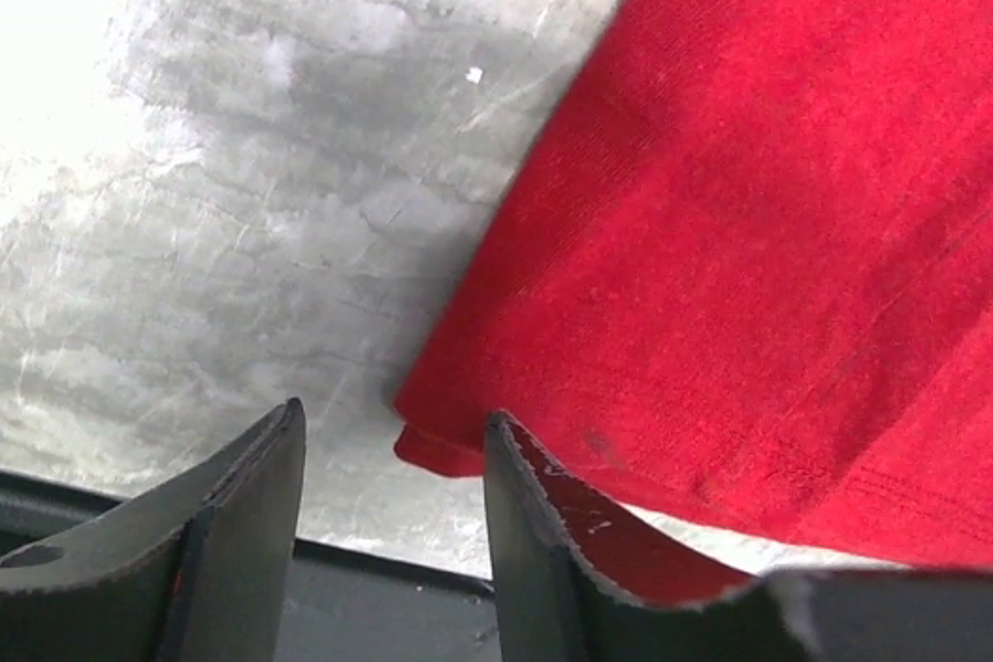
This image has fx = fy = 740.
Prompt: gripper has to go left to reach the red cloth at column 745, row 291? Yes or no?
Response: No

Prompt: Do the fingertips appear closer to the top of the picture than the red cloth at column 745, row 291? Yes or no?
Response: No

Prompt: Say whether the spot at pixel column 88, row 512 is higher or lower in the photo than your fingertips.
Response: Lower

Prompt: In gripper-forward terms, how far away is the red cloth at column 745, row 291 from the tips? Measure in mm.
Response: 35 millimeters

